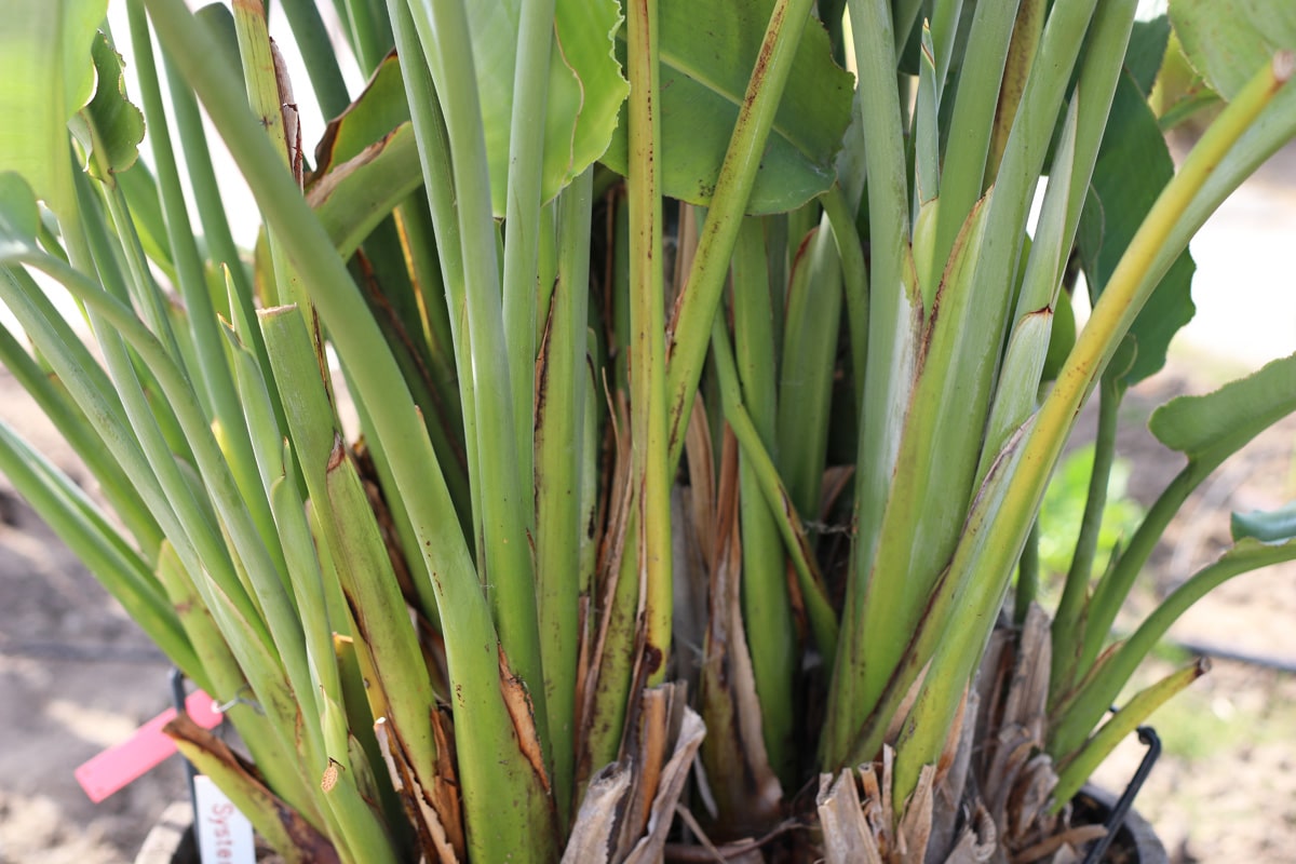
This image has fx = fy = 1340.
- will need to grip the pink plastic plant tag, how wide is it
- 1.8 cm
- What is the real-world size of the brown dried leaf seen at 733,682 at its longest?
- 18.3 cm
